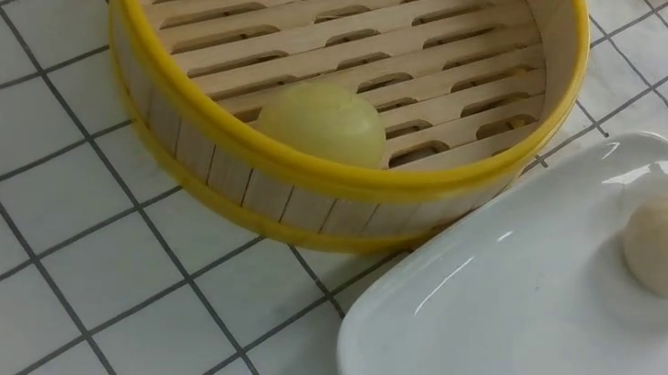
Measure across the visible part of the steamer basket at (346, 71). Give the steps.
Actual span ≈ 20.6 cm
Edge pixels: (118, 71), (582, 71)
Span in the image = 582 − 118 = 464 px
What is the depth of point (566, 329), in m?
0.39
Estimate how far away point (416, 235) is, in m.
0.37
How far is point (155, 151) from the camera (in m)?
0.37
